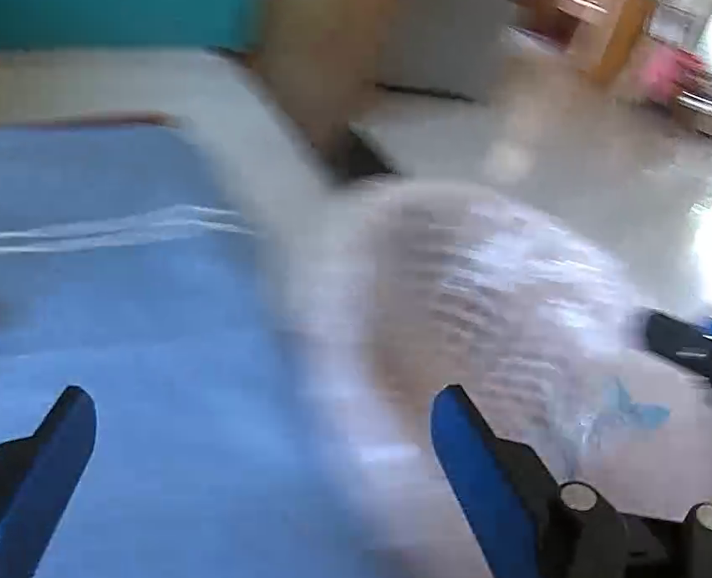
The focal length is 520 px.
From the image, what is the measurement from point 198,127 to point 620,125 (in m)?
2.84

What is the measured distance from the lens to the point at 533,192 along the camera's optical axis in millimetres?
1665

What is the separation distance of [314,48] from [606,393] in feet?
3.75

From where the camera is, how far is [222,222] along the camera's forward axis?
0.31 m

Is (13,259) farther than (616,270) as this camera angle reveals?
No

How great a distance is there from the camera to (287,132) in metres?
1.36

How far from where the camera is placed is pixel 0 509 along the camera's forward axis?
60 millimetres

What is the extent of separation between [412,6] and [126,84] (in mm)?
984

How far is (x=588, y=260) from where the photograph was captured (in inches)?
14.61

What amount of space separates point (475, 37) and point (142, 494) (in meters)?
2.00

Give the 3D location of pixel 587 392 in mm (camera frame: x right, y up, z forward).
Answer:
(188, -83, 376)

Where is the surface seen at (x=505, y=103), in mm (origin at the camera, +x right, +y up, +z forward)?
(739, 862, 2270)

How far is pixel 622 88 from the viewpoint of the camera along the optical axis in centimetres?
352.7

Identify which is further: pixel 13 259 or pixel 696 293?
pixel 696 293

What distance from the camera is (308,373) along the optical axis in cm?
25.8

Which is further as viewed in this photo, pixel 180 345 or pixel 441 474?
pixel 180 345

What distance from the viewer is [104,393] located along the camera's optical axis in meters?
0.21

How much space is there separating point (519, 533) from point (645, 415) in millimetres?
314

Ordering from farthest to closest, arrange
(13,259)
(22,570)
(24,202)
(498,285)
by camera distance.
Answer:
(498,285) → (24,202) → (13,259) → (22,570)

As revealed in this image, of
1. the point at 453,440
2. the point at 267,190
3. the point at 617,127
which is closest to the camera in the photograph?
the point at 453,440

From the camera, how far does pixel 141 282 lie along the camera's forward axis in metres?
0.26

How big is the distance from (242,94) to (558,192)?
114.9 cm

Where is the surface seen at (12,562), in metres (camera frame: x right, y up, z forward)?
(-0.051, -0.045, 0.059)
